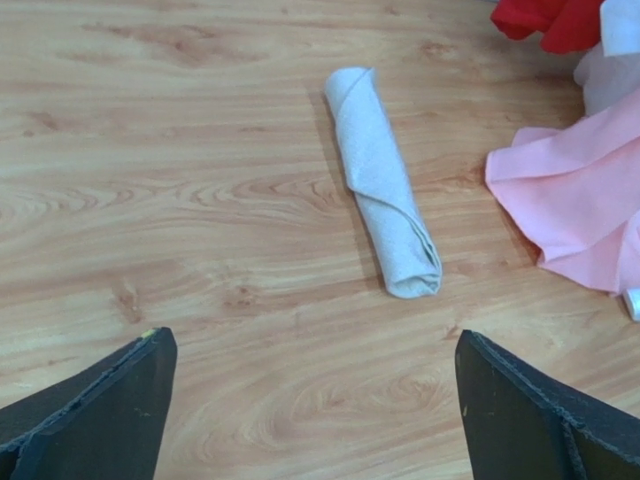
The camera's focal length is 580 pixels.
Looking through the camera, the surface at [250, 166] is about 539 mm away.
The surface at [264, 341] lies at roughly 459 mm from the camera.
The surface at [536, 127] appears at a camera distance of 686 mm.
